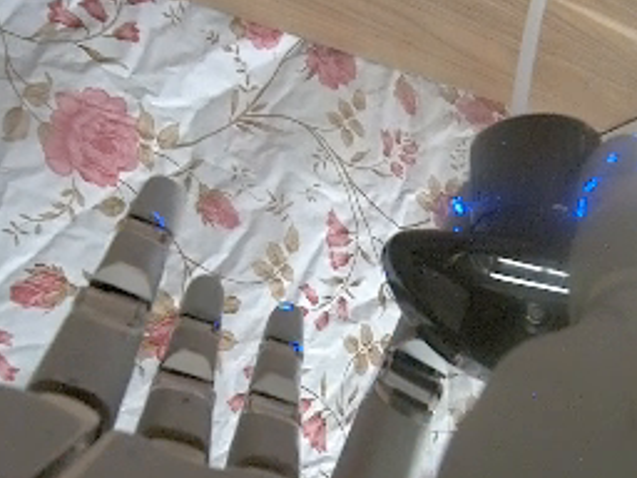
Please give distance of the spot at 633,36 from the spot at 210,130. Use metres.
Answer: 0.470 metres
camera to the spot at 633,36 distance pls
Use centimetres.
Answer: 64.6 centimetres
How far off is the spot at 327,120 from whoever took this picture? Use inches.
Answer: 24.6 inches
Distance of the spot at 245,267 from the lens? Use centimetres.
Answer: 53.8 centimetres
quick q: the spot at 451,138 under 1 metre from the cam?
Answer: yes
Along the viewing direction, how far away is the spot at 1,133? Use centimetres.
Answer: 47.6 centimetres
